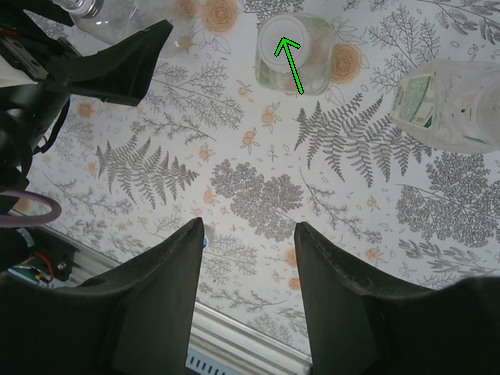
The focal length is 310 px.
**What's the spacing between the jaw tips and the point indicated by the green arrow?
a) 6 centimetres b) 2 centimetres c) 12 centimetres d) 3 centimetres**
c)

